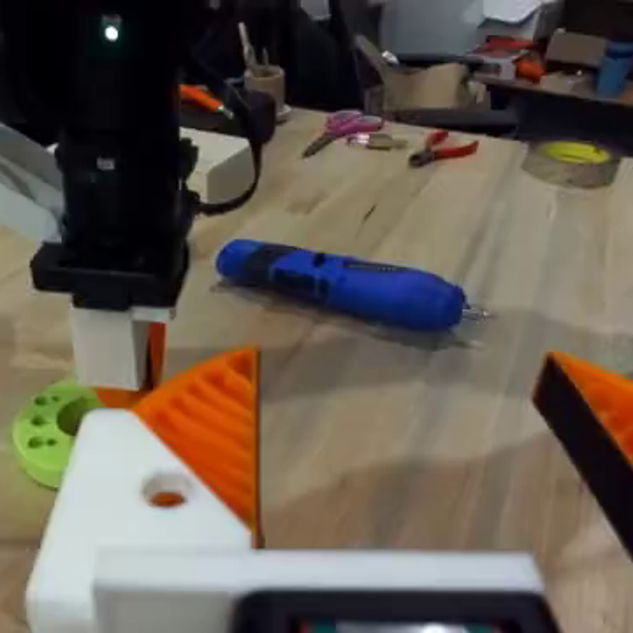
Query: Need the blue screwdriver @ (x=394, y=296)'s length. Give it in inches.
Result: Looks like 9.0 inches.
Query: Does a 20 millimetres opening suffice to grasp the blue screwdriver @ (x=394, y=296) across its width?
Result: No
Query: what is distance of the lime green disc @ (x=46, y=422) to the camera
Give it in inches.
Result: 15.2 inches.
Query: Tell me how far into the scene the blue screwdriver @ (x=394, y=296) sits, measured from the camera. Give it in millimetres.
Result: That's 484 millimetres.
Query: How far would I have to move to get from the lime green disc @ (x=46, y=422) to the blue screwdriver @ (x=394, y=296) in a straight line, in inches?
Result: Looks like 10.4 inches.
